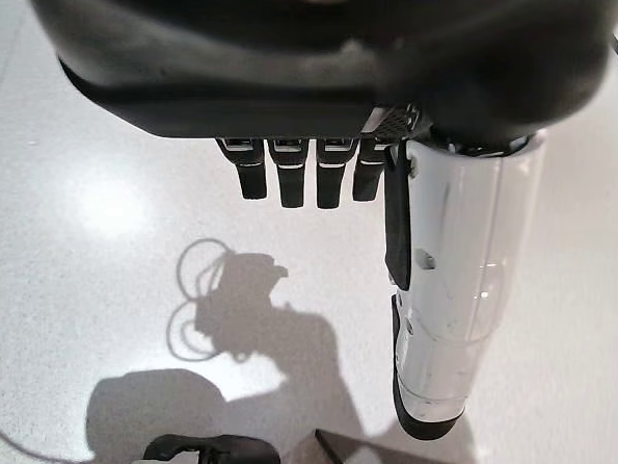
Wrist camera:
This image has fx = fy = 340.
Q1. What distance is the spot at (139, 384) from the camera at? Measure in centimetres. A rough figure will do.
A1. 47 centimetres

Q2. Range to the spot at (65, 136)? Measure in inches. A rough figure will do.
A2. 23 inches

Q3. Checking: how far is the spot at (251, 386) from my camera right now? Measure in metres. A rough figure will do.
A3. 0.51 metres

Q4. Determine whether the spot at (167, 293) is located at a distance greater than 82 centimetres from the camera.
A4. no

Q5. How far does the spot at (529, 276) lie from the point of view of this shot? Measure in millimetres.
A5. 720 millimetres

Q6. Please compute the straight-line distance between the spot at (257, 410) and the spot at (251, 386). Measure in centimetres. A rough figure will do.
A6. 3 centimetres

